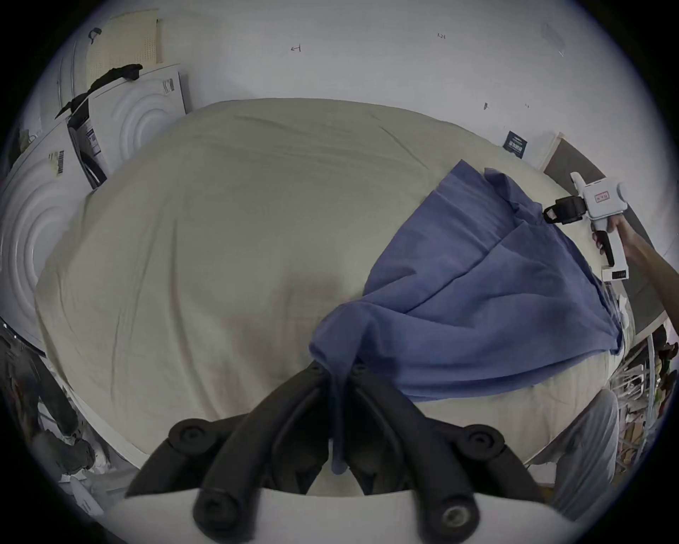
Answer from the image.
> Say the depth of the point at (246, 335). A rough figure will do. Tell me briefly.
Estimated at 131 millimeters.
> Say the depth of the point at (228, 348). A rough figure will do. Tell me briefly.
Estimated at 124 millimeters.
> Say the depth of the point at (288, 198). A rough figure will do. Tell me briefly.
Estimated at 211 millimeters.
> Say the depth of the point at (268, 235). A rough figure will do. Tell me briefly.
Estimated at 181 millimeters.
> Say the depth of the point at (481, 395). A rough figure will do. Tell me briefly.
Estimated at 134 millimeters.
